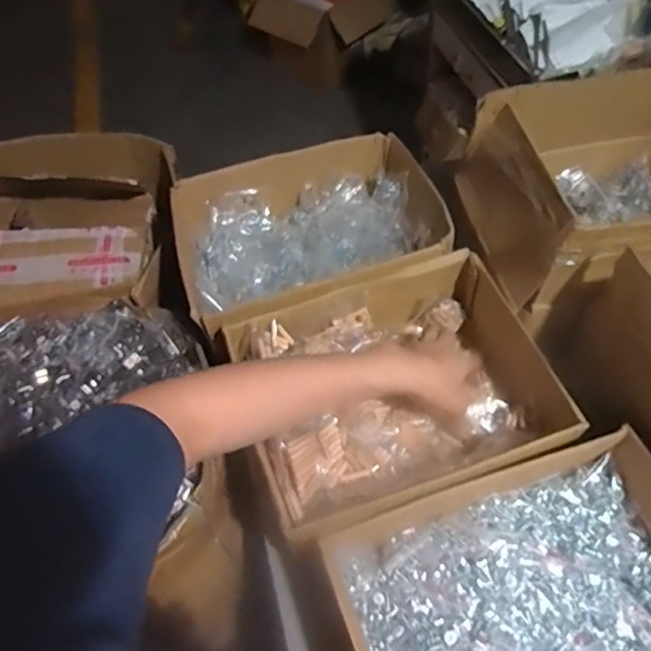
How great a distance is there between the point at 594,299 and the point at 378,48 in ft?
6.70

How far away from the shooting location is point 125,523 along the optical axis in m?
0.33

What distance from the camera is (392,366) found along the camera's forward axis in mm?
542

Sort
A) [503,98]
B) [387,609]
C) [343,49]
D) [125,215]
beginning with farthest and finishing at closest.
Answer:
1. [343,49]
2. [125,215]
3. [503,98]
4. [387,609]

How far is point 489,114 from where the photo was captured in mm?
671

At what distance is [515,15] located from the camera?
3.719 ft

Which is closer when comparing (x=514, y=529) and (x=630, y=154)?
(x=514, y=529)

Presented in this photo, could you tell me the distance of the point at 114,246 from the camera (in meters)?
0.85

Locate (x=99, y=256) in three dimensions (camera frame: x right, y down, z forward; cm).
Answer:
(-33.9, -10.3, 84.5)

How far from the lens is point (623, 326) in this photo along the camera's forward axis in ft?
1.86

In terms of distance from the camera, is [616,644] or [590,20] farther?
[590,20]

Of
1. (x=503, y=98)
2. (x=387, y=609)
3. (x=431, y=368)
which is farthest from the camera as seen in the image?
(x=503, y=98)

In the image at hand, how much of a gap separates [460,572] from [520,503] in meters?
0.10

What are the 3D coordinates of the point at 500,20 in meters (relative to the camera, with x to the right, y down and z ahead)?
(0.364, -0.634, 1.172)

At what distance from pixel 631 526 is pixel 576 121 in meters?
0.48

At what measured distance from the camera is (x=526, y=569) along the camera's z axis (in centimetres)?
52.8

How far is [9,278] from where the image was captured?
0.81m

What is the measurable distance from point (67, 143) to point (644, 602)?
1010 millimetres

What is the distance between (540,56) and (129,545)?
1.12m

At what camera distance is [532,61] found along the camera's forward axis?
1.11m

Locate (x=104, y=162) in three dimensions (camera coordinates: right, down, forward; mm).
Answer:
(-374, -276, 957)

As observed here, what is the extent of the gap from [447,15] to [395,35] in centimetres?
108.0

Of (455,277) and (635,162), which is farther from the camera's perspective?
(635,162)
